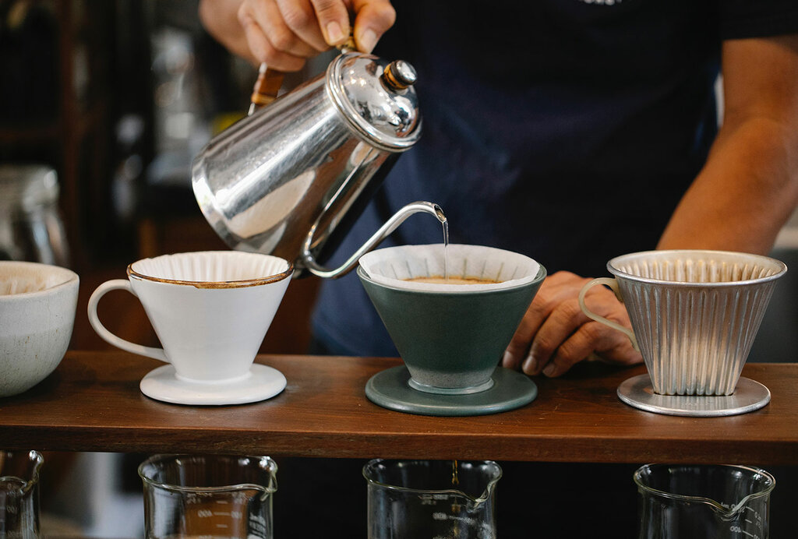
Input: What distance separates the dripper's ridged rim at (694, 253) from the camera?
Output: 849 millimeters.
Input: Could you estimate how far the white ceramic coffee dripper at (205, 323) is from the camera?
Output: 812 millimeters.
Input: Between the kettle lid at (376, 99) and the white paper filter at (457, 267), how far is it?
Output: 127 millimeters.
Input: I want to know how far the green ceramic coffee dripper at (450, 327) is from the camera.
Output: 795 millimeters.
